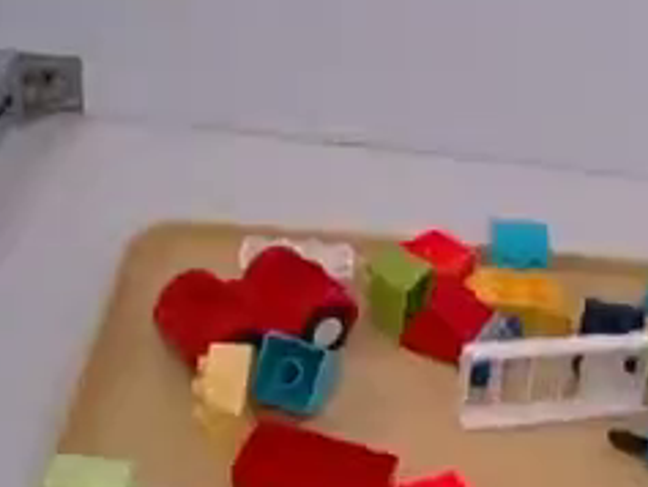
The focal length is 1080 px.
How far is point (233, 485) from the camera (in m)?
0.455
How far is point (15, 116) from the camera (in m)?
0.708
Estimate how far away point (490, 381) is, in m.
0.510
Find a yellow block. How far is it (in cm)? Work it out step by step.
Position in the image: (534, 296)
Endpoints: (485, 302), (567, 302)
Span in the image = 567 − 485 = 82 px
Physical span ≈ 4.5 cm
Distance = focal length × physical span / span in the image = 1080 × 4.5 / 82 = 59.3 cm
